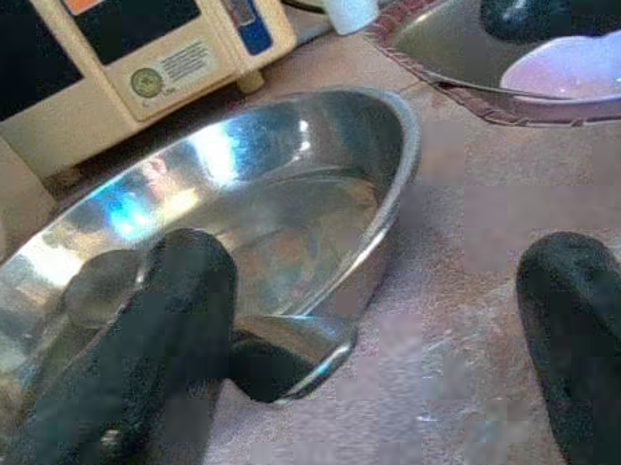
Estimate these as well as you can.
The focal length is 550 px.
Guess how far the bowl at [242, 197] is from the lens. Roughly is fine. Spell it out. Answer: two hundred forty millimetres
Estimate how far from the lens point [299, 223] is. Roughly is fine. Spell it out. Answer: two hundred twelve millimetres
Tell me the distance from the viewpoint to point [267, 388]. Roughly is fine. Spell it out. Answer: ninety-six millimetres
